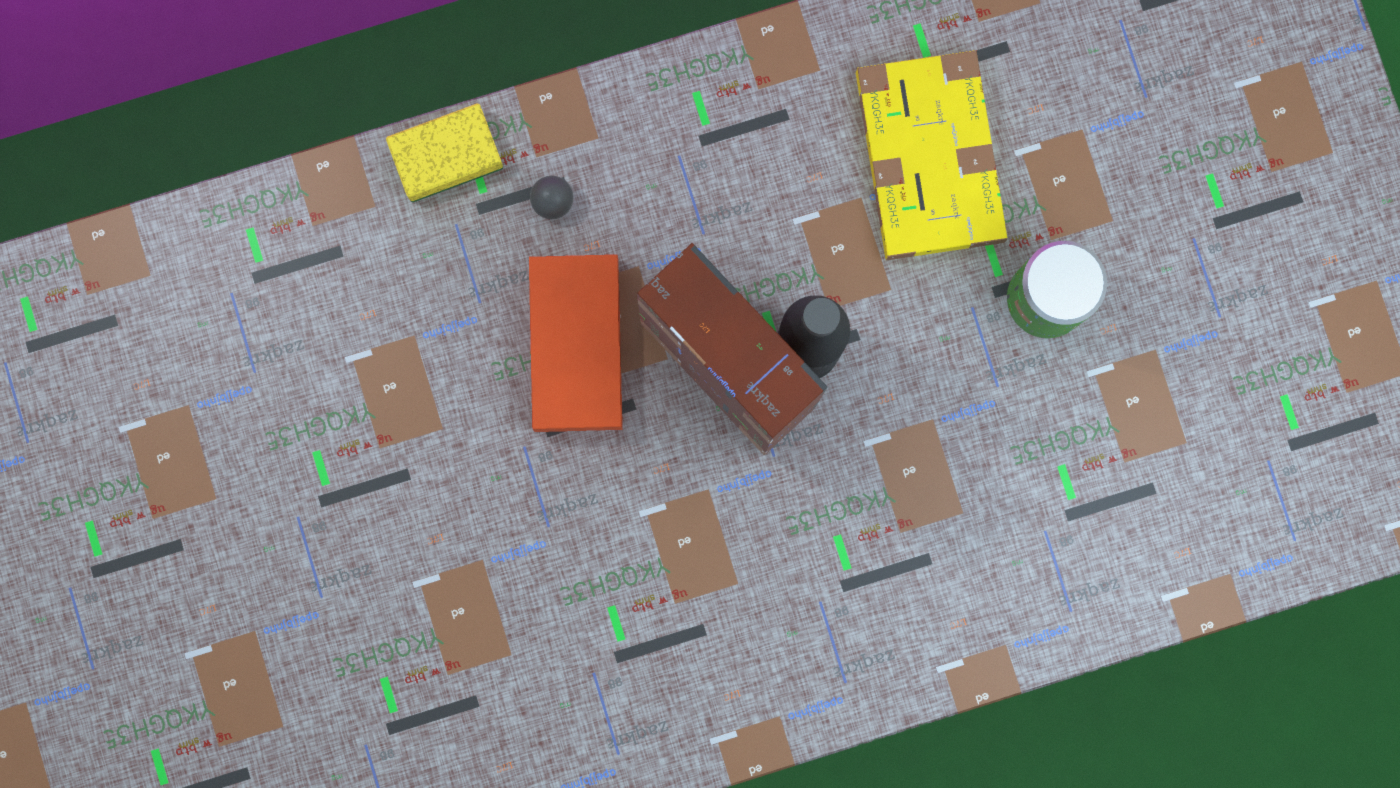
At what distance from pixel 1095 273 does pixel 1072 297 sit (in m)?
0.029

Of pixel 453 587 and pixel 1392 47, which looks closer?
pixel 453 587

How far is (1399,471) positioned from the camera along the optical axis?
218.4 cm

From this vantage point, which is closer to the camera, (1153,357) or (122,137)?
(1153,357)

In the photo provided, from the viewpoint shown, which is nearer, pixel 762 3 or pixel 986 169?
pixel 986 169

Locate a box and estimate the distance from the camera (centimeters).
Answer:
(728,349), 198.5 centimeters

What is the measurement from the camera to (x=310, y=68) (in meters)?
3.100

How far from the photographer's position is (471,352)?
86.14 inches

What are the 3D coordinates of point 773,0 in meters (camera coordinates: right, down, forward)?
(0.096, -0.512, 3.113)

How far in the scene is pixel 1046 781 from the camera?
118.86 inches

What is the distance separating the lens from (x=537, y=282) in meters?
2.159

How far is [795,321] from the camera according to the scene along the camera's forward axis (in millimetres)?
2023

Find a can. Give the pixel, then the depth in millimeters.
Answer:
[1057, 289], 2087 millimeters

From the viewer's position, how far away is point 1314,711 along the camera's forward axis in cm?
303.0

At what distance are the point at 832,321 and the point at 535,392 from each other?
0.324m

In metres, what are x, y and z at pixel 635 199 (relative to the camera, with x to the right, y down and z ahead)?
(-0.059, -0.179, 2.203)

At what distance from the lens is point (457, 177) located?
2.171 m

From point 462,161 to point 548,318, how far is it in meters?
0.164

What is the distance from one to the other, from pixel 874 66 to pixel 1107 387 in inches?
14.30
